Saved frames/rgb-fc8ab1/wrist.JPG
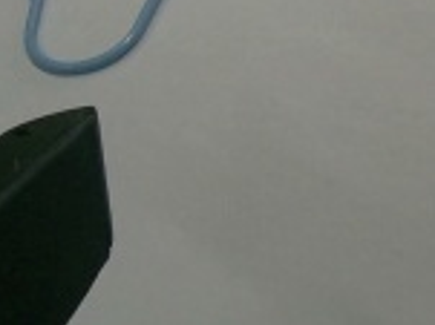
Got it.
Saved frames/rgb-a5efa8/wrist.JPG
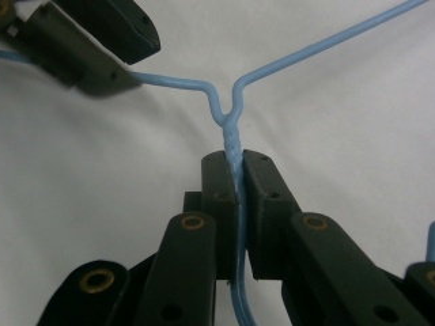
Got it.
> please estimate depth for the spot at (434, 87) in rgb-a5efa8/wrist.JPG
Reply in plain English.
The camera sees the spot at (434, 87) in rgb-a5efa8/wrist.JPG at a depth of 5.9 inches.
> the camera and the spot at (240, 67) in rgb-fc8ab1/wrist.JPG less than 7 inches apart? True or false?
false
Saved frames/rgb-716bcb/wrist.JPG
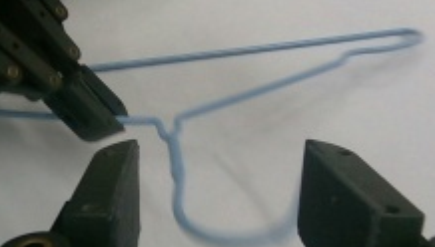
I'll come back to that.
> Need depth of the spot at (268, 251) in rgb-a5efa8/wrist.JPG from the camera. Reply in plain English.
Seen from the camera, the spot at (268, 251) in rgb-a5efa8/wrist.JPG lies at a depth of 3.1 inches.
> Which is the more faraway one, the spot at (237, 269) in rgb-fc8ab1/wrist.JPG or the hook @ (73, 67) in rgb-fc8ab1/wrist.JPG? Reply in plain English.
Of the spot at (237, 269) in rgb-fc8ab1/wrist.JPG and the hook @ (73, 67) in rgb-fc8ab1/wrist.JPG, the more remote from the camera is the hook @ (73, 67) in rgb-fc8ab1/wrist.JPG.
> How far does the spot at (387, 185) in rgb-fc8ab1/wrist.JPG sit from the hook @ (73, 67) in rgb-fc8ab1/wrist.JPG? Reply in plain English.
The distance of the hook @ (73, 67) in rgb-fc8ab1/wrist.JPG from the spot at (387, 185) in rgb-fc8ab1/wrist.JPG is about 5.0 inches.
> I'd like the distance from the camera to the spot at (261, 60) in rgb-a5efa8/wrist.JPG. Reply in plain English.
Along the camera's viewing axis, the spot at (261, 60) in rgb-a5efa8/wrist.JPG is 6.1 inches out.
